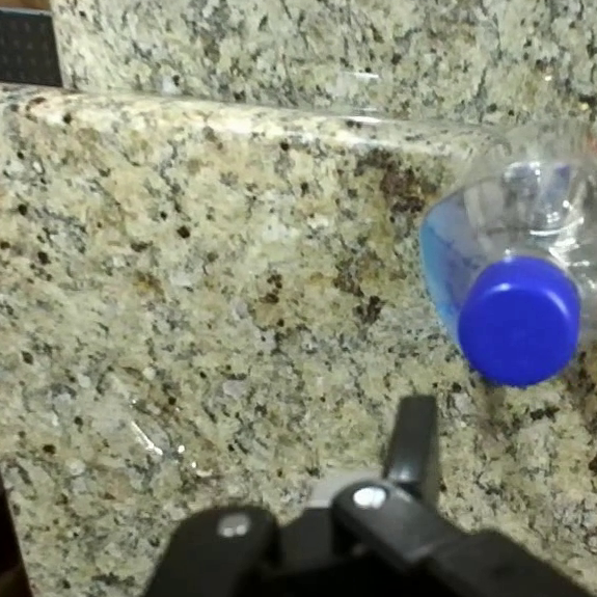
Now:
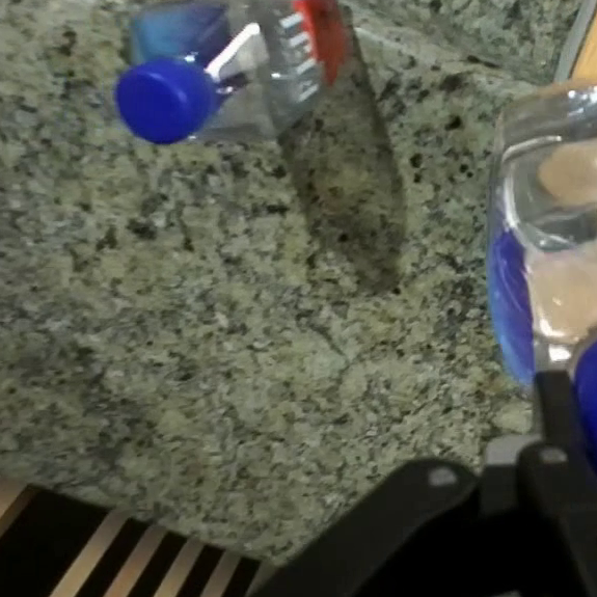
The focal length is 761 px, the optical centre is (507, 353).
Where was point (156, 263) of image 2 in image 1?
hidden
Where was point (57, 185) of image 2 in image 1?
[278, 454]
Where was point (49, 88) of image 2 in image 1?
[257, 347]
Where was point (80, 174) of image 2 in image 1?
[303, 435]
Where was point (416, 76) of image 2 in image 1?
out of view
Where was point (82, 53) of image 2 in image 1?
[291, 295]
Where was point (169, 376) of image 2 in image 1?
out of view
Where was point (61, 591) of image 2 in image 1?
out of view
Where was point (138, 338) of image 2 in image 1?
out of view
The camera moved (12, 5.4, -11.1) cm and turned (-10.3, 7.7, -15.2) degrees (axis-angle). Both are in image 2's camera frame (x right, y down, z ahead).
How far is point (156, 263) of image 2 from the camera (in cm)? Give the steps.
Same point in image 1: hidden, so can't triangulate
Depth: about 54.2 cm
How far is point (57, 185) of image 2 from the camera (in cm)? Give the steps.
Same point in image 1: (278, 454)
Lens distortion: small
With the camera's turn undone = (278, 454) rotated by (10.3, -7.7, 15.2) degrees = (161, 239)
Disparity in x = 161 - 57 = 104 px
Pixels from centre = 161 - 507 = -346 px
Depth = (focal length * move right - pixels from centre * move ahead) / disparity = (761 * 12 - (-346) * (-11.1)) / 104 = (9132 - 3840.6) / 104 = 5291.4 / 104 = 50.9 cm
